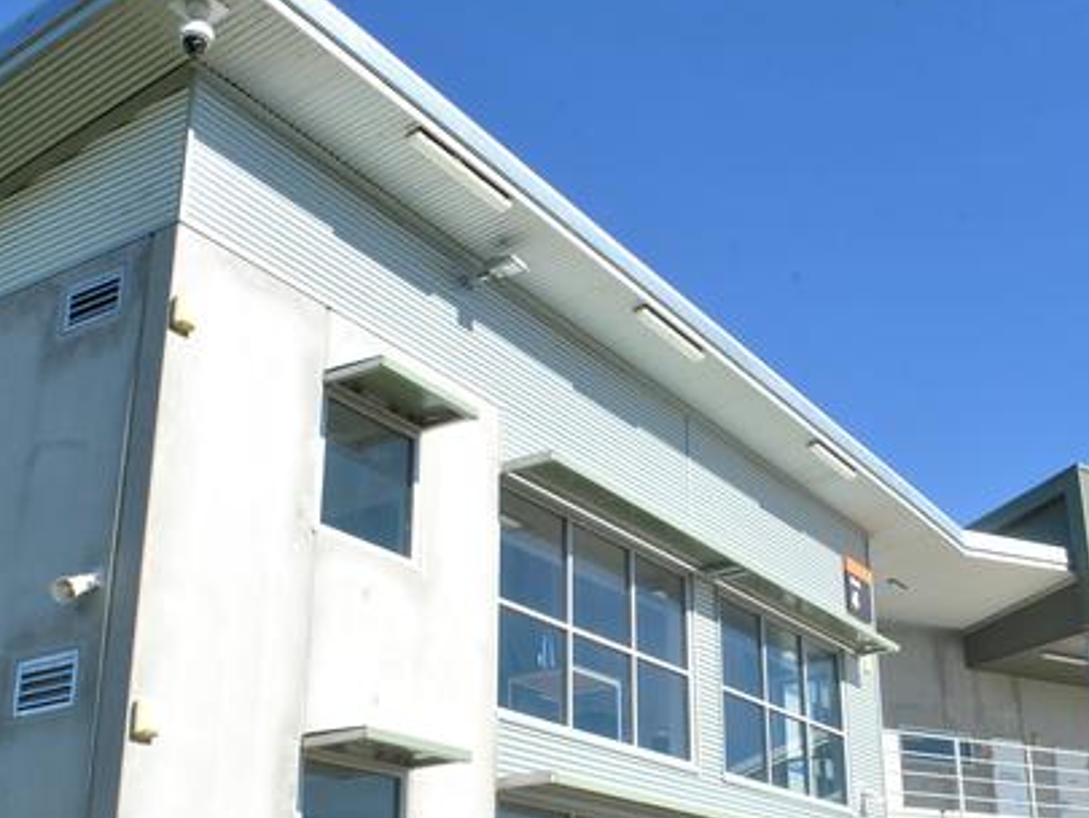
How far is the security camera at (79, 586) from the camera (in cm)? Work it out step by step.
Edges: (50, 592), (103, 583)
True size ≈ 37.2 cm
Size in pixels = √((103 − 50)² + (592 − 583)²) = 54 px
Focal length ≈ 1530 px
Depth = focal length × true size ÷ size in pixels = 1530 × 37.2 ÷ 54 = 1054.0 cm
